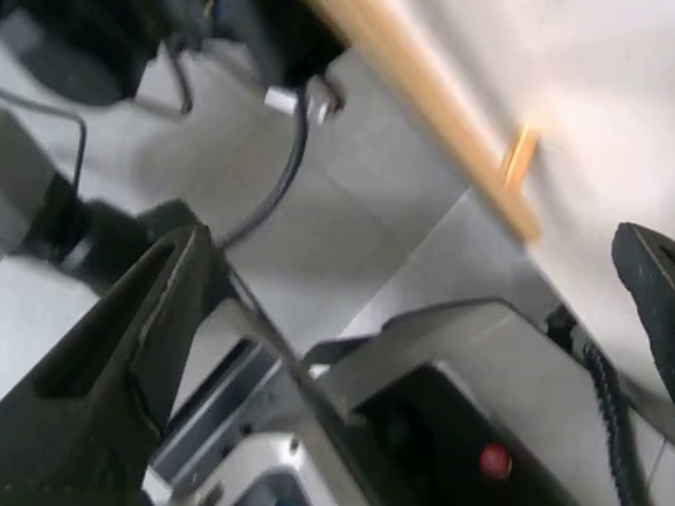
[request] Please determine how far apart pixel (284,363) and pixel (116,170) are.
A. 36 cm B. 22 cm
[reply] A
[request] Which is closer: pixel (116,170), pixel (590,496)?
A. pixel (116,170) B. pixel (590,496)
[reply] B
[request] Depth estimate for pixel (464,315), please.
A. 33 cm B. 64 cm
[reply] B
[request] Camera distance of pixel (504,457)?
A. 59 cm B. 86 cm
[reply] A
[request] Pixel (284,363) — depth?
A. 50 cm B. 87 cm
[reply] A
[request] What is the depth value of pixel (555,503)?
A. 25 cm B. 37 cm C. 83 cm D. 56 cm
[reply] D
